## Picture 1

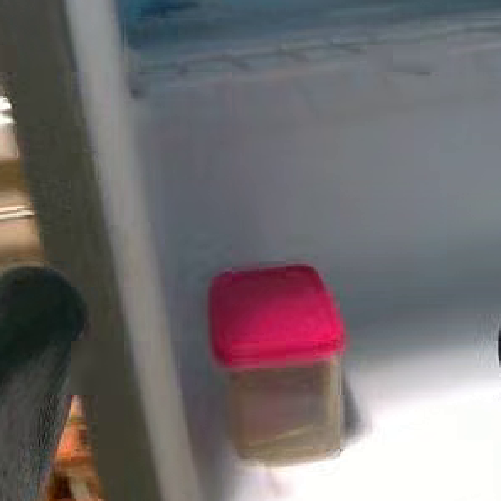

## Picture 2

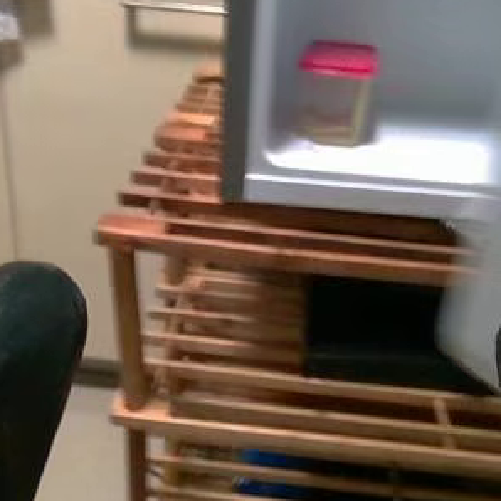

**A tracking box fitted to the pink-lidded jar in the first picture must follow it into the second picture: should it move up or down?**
Up.

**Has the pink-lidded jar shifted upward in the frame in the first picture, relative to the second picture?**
No.

